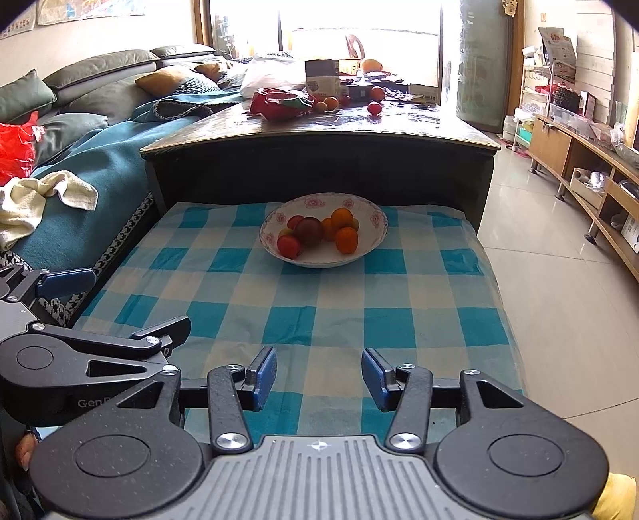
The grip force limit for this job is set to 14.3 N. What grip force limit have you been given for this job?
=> 14.3 N
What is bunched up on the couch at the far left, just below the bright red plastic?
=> A cream-coloured cloth
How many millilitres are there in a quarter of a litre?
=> A quarter of a litre is 250 millilitres.
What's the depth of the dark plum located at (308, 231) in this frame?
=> about 39.6 cm
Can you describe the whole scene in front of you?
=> I'm looking at a living room with a checked cloth spread out in front of me and a dish of round produce on it. Behind that is a dark-sided table with more items on top, with a cushioned couch on the left and a wooden cabinet on the right. Bright light comes in from the back, and black robot parts fill the bottom of the view.
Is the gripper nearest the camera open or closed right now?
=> It is open, with a wide gap between its two fingers.
